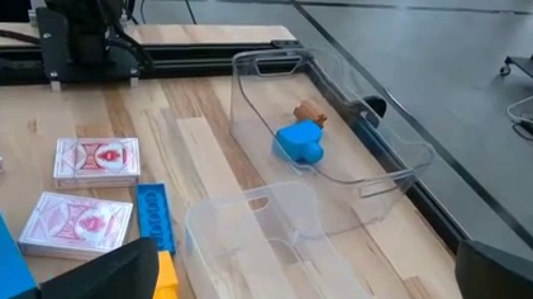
Would a person facing the camera need to reach to their left to get the red-and-white card pack at pixel [77, 226]?
A: no
B: yes
A
Would panning the wrist camera slightly right bring the blue brick at pixel [151, 191] nearer the image centre?
A: yes
B: no
B
If you covered the right half of this photo with your hand, would most of the blue brick at pixel [151, 191] still be visible?
A: no
B: yes
B
